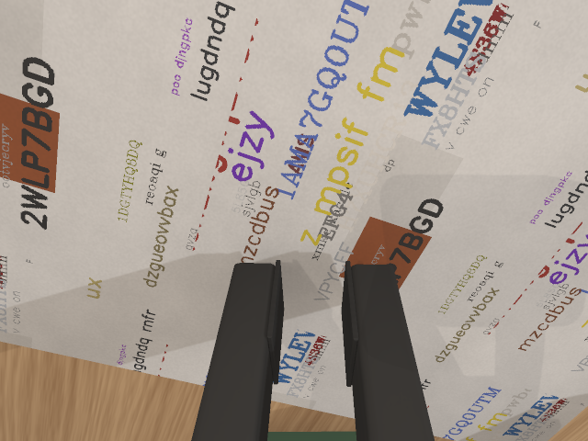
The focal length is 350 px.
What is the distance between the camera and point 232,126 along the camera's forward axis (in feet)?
0.276

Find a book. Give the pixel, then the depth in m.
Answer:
(308, 181), 0.091 m

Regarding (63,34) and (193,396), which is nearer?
(63,34)

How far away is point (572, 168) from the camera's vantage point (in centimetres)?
9.1

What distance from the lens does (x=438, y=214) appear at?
9.6 cm

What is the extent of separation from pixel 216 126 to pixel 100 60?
2.8cm

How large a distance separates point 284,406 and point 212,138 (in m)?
0.153

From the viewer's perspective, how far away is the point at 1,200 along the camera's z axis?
9.2 centimetres

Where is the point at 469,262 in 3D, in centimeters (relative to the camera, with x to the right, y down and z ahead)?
(5.2, 1.2, 10.4)

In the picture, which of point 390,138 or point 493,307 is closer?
point 390,138

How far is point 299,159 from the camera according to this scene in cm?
8.8

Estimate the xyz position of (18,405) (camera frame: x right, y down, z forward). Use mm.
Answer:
(-141, 95, 178)

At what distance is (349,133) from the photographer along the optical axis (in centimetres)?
8.5

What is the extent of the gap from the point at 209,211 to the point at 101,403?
14.9 centimetres

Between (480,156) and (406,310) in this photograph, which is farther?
(406,310)

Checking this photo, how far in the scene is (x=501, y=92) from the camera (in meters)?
0.082

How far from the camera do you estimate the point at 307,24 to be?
0.244 ft
